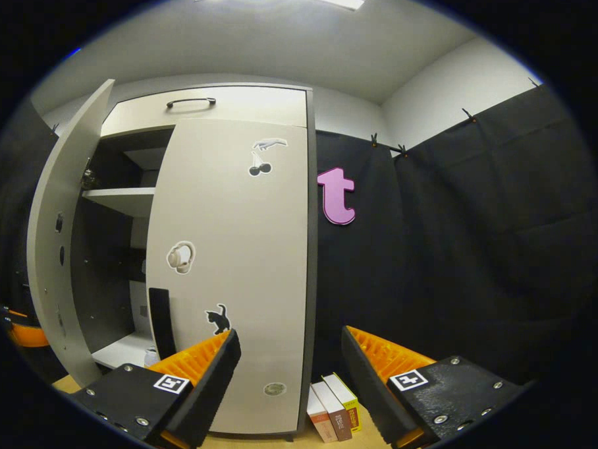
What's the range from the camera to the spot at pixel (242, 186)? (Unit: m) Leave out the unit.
0.294
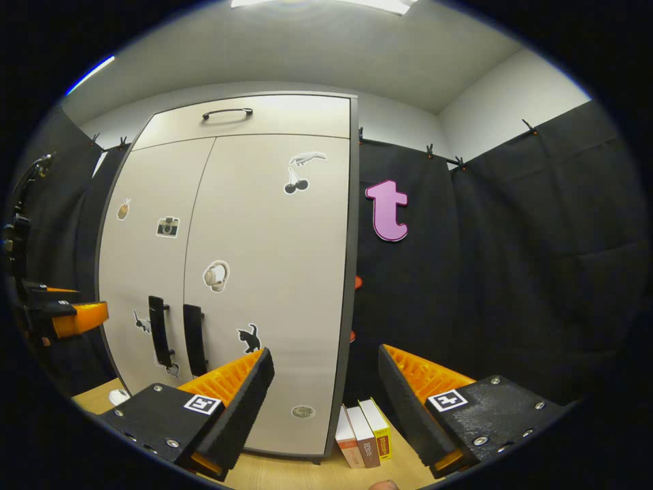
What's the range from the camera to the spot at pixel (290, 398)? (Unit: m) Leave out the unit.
0.249
